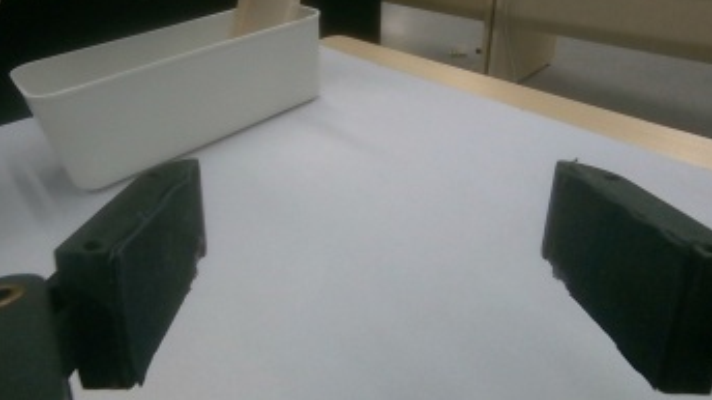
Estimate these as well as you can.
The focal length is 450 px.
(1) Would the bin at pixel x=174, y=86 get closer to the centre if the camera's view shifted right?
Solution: No.
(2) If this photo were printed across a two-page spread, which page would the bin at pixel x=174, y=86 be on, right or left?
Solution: Left.
